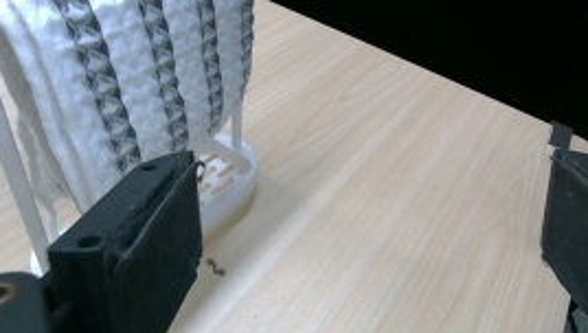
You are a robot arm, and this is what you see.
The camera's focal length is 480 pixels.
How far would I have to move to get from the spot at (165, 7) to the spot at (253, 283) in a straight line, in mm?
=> 182 mm.
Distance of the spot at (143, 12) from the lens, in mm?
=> 210 mm.
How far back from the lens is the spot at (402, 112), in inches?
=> 18.8 in.
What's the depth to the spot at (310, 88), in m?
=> 0.492 m.
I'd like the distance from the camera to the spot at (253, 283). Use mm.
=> 319 mm.
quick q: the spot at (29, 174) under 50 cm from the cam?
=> Yes.
